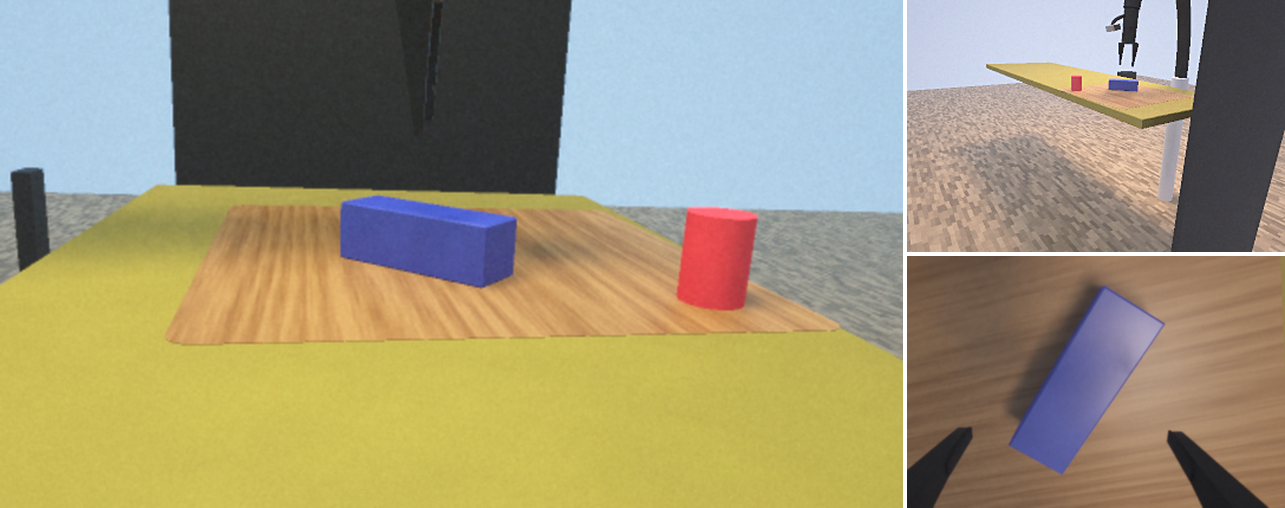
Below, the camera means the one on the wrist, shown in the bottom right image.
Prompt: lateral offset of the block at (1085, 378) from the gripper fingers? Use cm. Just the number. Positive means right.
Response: 1.0

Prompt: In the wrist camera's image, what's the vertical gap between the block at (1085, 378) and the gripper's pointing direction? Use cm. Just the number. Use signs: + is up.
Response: 0.8

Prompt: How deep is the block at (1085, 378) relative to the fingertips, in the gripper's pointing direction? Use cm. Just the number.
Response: 5.8

